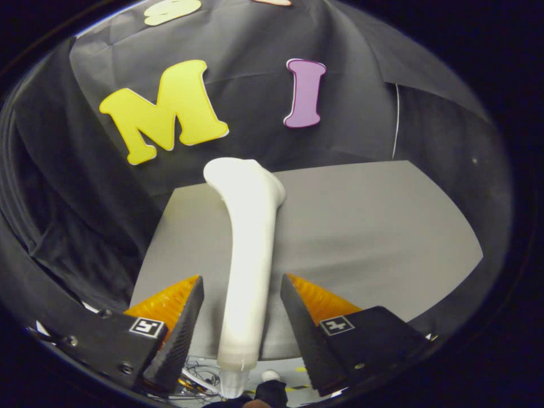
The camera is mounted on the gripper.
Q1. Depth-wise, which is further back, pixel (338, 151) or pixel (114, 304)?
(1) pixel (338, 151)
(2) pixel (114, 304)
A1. (1)

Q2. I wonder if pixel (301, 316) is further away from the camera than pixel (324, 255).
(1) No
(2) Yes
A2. (1)

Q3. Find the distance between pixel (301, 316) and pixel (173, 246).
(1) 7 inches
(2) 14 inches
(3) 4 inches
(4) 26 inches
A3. (1)

